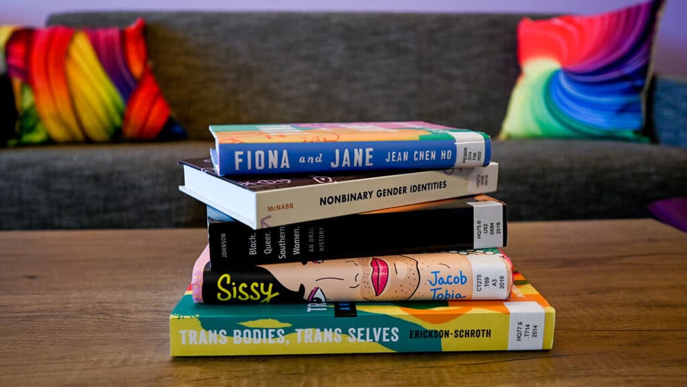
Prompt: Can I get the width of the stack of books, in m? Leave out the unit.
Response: 0.230

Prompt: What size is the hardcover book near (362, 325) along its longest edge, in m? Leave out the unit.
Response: 0.286

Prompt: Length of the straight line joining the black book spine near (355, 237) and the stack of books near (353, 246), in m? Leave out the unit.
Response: 0.007

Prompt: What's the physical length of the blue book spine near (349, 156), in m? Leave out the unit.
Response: 0.213

